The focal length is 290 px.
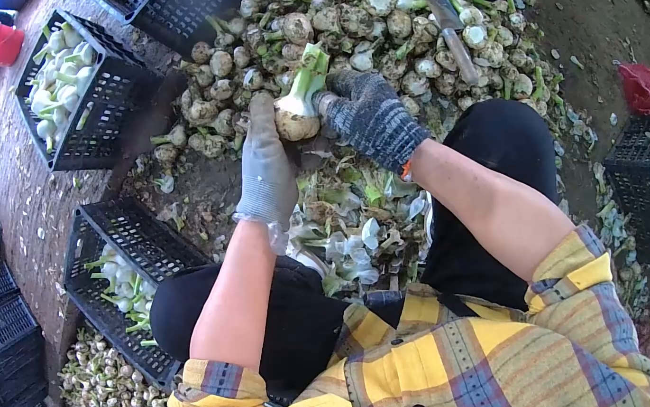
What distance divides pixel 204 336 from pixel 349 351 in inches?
8.07

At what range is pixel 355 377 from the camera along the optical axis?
23.6 centimetres

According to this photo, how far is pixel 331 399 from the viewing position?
209 millimetres

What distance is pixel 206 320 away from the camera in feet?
0.824

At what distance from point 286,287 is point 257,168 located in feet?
0.824

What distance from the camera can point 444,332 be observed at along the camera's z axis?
238 mm

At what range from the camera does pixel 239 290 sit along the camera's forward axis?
0.258m

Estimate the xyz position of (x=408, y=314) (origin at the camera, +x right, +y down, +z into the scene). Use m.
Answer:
(0.104, 0.136, 0.333)

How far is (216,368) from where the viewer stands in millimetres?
229

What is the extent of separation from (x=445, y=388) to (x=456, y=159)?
196mm

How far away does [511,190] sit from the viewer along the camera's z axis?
0.225 meters

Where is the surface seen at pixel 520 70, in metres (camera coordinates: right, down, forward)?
(0.500, -0.354, 0.570)

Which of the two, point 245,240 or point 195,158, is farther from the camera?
point 195,158

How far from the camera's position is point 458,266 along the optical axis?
33.7 cm

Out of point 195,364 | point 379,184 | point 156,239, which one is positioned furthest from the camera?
point 156,239

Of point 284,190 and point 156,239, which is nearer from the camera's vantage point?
point 284,190

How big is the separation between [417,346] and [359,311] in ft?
0.503

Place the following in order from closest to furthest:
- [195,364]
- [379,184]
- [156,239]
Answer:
[195,364], [379,184], [156,239]

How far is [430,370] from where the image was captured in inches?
8.37

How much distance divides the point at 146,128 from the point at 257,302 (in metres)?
0.657

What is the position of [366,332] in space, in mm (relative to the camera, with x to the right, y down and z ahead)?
(55, 170, 358)

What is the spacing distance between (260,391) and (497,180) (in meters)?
0.310
